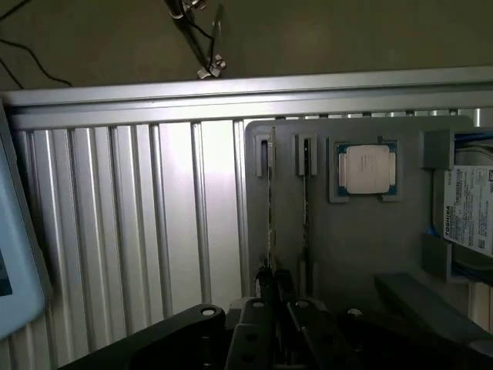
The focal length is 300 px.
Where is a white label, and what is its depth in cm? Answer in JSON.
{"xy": [467, 215], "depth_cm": 22.2}
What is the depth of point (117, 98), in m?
0.281
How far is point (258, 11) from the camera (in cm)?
111.7
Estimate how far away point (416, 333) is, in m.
0.087
